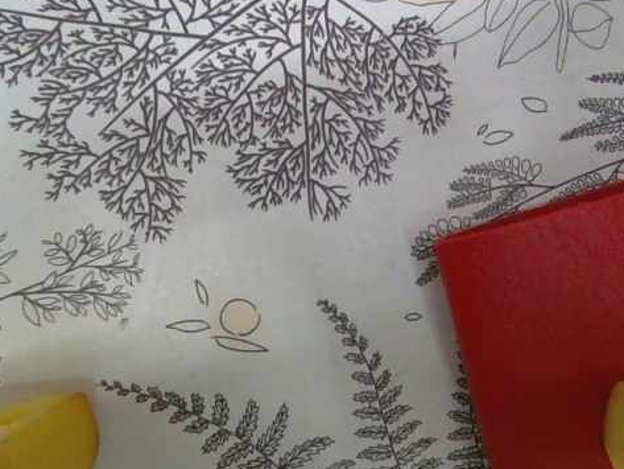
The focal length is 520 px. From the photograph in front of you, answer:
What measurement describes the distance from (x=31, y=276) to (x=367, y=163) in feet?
0.22

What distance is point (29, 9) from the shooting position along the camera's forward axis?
96 millimetres

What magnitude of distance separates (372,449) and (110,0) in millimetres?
99

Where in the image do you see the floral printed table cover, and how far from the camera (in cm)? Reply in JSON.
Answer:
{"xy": [217, 263], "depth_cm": 9.9}

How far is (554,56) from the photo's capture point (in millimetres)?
101

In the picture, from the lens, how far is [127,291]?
0.10 metres

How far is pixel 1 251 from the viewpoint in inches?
3.81

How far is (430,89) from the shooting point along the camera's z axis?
100mm

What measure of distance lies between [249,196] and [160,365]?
36 millimetres

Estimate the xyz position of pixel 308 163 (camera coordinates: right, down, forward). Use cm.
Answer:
(-0.1, -1.4, 9.9)

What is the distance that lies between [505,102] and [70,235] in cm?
8.8

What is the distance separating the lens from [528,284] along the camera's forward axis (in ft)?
0.30

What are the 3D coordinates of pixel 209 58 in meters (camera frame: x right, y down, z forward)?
(-0.019, -0.033, 0.097)

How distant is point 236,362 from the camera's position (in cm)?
9.9

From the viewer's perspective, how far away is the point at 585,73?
0.332 feet
